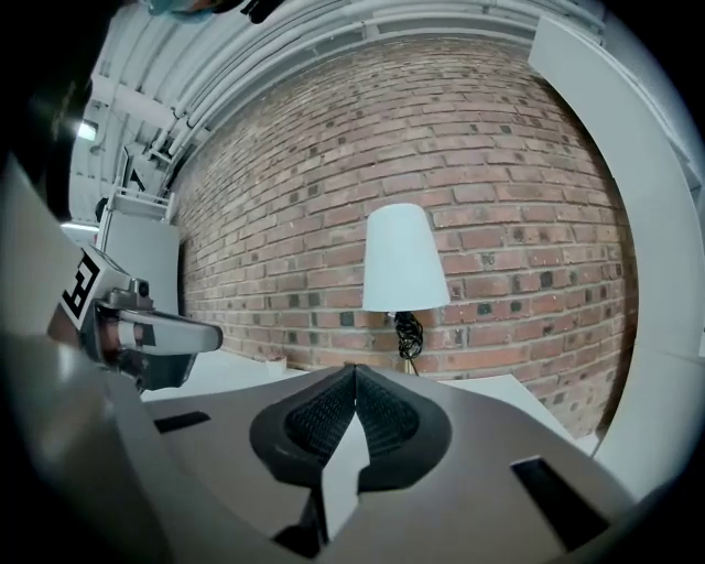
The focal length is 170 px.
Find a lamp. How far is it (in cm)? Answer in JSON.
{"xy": [404, 259], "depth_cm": 24.2}
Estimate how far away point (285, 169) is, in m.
0.55
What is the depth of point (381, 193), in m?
0.43
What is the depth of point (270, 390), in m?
0.07
